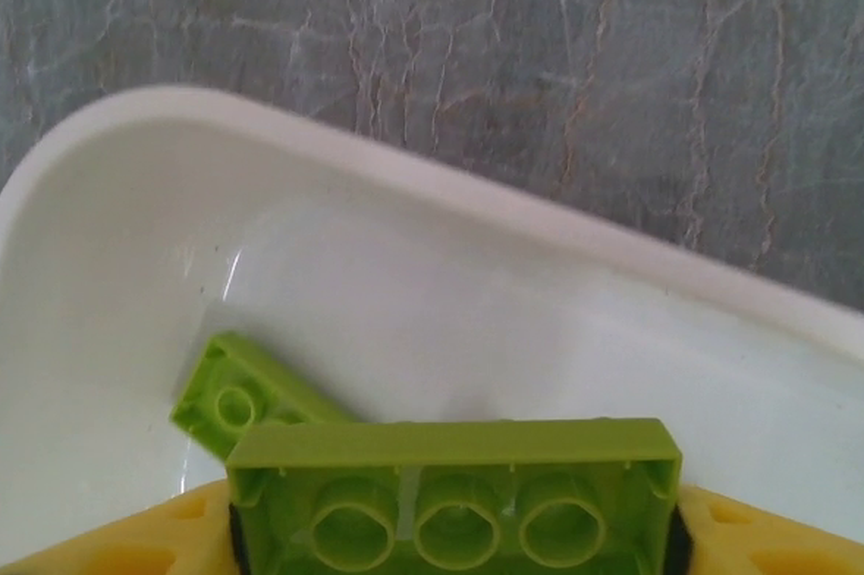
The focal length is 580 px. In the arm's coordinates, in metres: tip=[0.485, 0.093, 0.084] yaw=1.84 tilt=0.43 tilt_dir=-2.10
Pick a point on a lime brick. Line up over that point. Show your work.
Lime brick: pixel (452, 541)
Going straight down, the gripper lands at: (467, 516)
Gap right in the image ~ 0.000 m
Gap up in the image ~ 0.000 m
Image right, in the arm's axes = (cos(yaw), sin(yaw)) = (cos(1.84), sin(1.84)) = (-0.266, 0.964)
Image up, in the arm's axes = (-sin(yaw), cos(yaw)) = (-0.964, -0.266)
Move = gap right * image right + gap up * image up = 0.000 * (-0.266, 0.964) + 0.000 * (-0.964, -0.266) = (0.000, 0.000) m
Target = tip + move = (0.485, 0.093) + (0.000, 0.000) = (0.485, 0.093) m
Distance to move = sqrt(0.000**2 + 0.000**2) = 0.000 m
Lined up already (within 0.02 m)? 0.000 < 0.02, so yes
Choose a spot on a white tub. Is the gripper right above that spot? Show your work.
White tub: pixel (577, 335)
Going straight down, the gripper lands at: (467, 516)
Gap right in the image ~ 0.010 m
Gap up in the image ~ 0.019 m
Image right, in the arm's axes = (cos(yaw), sin(yaw)) = (cos(1.84), sin(1.84)) = (-0.266, 0.964)
Image up, in the arm's axes = (-sin(yaw), cos(yaw)) = (-0.964, -0.266)
Move = gap right * image right + gap up * image up = 0.010 * (-0.266, 0.964) + 0.019 * (-0.964, -0.266) = (-0.021, 0.005) m
Target = tip + move = (0.485, 0.093) + (-0.021, 0.005) = (0.464, 0.098) m
Distance to move = sqrt((-0.021)**2 + 0.005**2) = 0.022 m
Lined up (within 0.02 m)? 0.022 >= 0.02, so no
